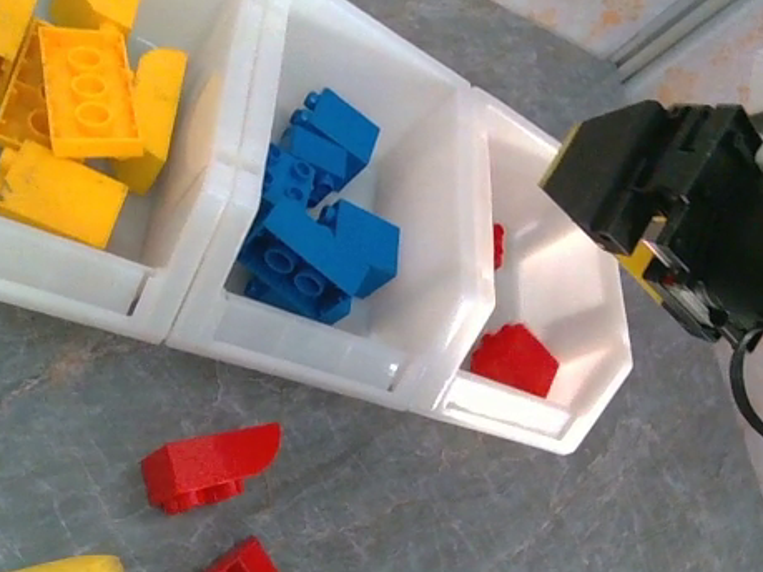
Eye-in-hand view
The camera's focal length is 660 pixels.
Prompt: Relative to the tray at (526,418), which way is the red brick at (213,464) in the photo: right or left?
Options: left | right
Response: left

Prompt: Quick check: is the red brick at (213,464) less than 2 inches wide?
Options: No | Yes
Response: Yes

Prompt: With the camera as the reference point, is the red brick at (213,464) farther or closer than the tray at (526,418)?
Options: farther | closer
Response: closer

